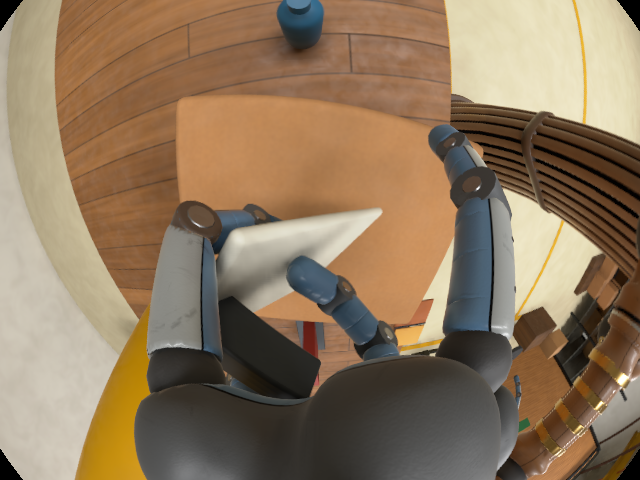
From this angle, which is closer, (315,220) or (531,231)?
(315,220)

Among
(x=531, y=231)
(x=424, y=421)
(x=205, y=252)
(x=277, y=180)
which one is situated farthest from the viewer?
(x=531, y=231)

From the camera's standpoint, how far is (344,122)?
23.5 centimetres

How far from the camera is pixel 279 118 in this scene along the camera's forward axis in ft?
0.754

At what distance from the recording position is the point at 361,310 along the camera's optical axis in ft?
0.442

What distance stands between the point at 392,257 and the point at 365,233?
0.206 feet

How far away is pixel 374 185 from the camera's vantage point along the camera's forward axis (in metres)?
0.275

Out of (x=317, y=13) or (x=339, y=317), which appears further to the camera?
(x=317, y=13)

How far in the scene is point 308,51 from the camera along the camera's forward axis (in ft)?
1.252

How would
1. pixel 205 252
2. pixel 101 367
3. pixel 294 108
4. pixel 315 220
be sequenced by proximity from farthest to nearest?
pixel 101 367
pixel 294 108
pixel 315 220
pixel 205 252

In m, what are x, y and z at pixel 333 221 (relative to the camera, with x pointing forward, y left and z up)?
(0.132, -0.008, 0.011)

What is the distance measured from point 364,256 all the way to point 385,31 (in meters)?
0.500

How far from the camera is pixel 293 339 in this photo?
2.842 feet

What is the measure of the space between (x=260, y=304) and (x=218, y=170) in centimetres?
17.3

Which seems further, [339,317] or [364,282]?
[364,282]

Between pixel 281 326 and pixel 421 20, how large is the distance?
3.445ft

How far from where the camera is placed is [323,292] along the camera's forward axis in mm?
132

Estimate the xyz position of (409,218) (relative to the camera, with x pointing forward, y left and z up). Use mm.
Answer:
(300, -123, 30)

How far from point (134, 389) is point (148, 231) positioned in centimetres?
48.2

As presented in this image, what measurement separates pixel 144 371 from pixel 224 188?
422 mm

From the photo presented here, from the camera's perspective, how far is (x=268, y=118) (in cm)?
22.9

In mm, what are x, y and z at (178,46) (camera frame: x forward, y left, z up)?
(336, 339, 464)

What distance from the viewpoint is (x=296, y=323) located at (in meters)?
0.799
